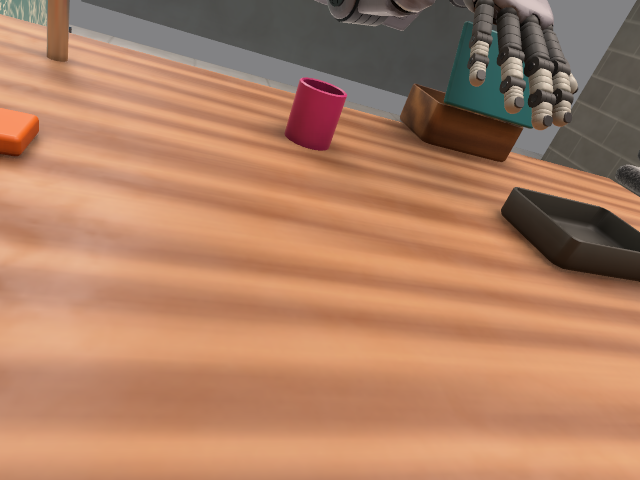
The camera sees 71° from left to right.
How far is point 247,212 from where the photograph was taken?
273 millimetres

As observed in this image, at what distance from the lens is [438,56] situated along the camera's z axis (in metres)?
5.103

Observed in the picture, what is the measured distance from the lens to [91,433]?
13.4cm

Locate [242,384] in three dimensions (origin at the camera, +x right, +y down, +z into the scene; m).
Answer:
(-0.028, 0.053, 0.165)

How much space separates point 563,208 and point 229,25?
4.697 metres

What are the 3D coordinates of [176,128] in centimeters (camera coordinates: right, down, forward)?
(-11.0, -8.5, 34.7)

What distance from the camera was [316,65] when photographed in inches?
191.91

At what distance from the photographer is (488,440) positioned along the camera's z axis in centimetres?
18.0

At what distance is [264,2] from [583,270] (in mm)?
4767

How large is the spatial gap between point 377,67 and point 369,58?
5.55 inches

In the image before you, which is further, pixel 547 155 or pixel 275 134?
pixel 547 155

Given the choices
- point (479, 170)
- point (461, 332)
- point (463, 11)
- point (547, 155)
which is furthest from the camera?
point (463, 11)

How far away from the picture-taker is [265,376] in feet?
0.564

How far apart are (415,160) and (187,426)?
1.276 ft

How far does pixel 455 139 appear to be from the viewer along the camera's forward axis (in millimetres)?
553

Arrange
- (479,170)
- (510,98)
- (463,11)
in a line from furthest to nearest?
(463,11) → (479,170) → (510,98)

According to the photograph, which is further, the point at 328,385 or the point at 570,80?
the point at 570,80

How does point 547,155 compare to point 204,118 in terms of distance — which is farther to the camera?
point 547,155

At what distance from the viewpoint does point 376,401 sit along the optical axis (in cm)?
17.9

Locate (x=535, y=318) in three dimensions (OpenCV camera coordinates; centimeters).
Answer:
(13.1, 4.8, 27.5)

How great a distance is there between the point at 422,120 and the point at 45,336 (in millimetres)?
488

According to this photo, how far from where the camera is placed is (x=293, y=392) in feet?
0.557

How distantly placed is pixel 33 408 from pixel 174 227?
116 mm
